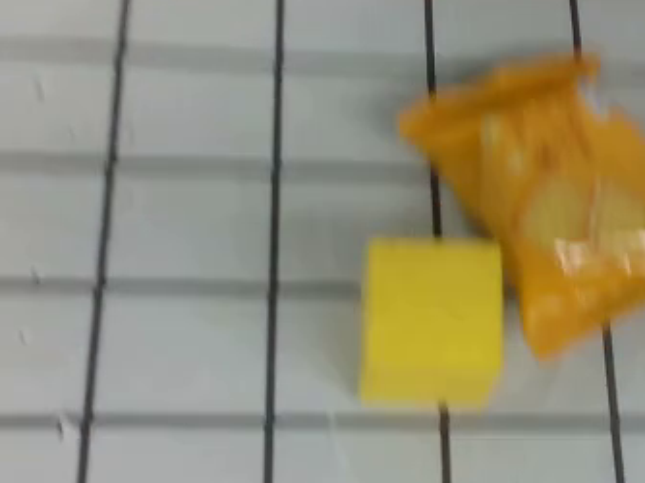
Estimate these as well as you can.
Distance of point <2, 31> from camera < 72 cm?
Yep.
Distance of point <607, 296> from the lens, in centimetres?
About 32.2 cm.
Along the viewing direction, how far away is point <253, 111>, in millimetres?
About 375 mm.
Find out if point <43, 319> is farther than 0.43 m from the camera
Nope.
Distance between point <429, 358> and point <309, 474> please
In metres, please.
About 0.051 m.
